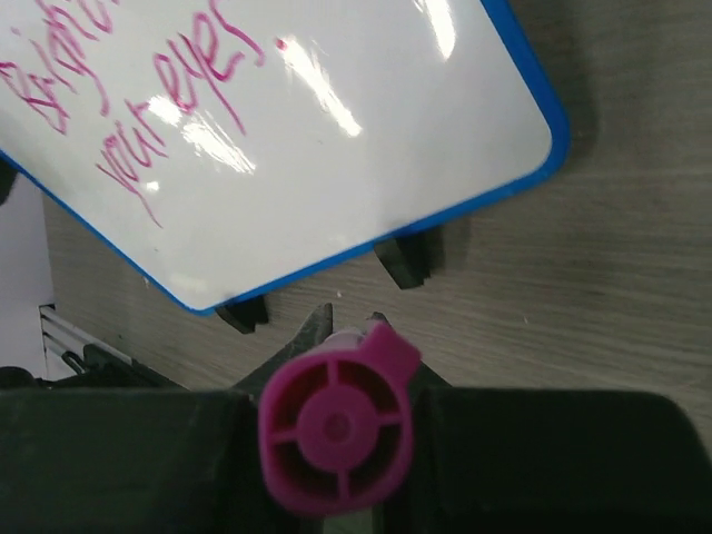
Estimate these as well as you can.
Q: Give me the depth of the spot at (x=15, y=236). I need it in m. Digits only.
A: 0.654
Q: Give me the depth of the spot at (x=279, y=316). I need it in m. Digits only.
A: 0.313
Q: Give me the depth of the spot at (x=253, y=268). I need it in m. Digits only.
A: 0.271
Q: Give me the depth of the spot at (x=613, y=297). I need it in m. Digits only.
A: 0.175
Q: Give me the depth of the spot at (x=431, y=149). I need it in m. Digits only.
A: 0.174
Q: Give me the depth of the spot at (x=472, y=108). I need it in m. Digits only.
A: 0.157
